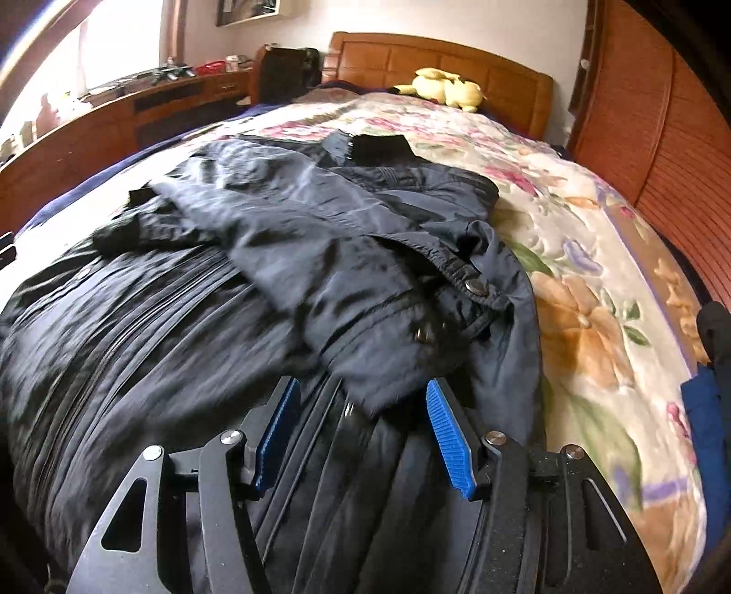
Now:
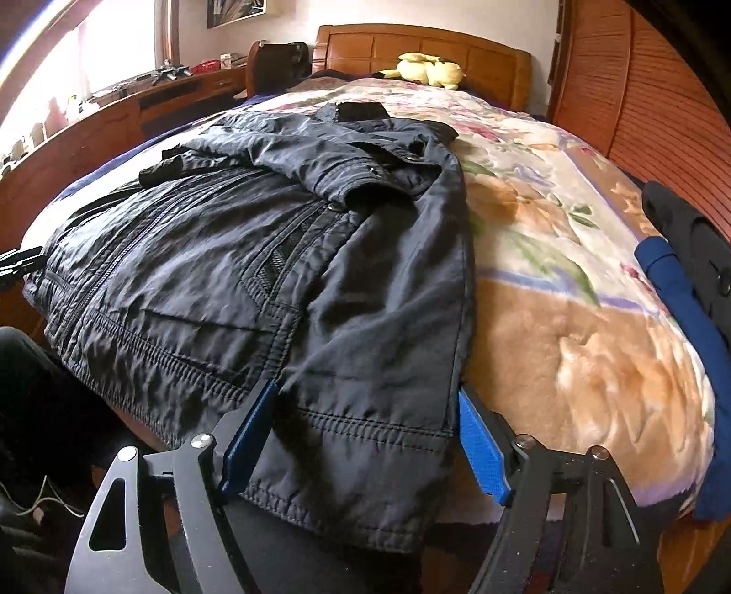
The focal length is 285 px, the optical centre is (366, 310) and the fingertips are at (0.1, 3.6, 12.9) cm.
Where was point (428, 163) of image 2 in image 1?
[498, 306]
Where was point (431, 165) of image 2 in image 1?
[502, 310]
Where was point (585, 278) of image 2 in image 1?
[638, 469]
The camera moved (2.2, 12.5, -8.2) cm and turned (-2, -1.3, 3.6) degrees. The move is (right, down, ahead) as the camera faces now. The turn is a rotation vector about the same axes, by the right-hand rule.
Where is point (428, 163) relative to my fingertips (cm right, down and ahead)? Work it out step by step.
Match in image 1: (498, 306)
Lens distortion: too large to triangulate
Estimated depth ≈ 24.9 cm
Right of the camera ≈ 6.1 cm
Down from the camera ≈ -14.5 cm
Offset = (right, down, depth) - fingertips = (6.1, -14.5, 24.9) - (0.1, 3.6, 12.9) = (6.0, -18.1, 12.0) cm
If I closed now, would that point be between the fingertips? no
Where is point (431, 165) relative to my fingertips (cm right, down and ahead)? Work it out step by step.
Match in image 1: (502, 310)
Lens distortion: too large to triangulate
Estimated depth ≈ 24.8 cm
Right of the camera ≈ 6.4 cm
Down from the camera ≈ -14.2 cm
Offset = (right, down, depth) - fingertips = (6.4, -14.2, 24.8) - (0.1, 3.6, 12.9) = (6.3, -17.8, 11.9) cm
If I closed now, would that point be between the fingertips? no
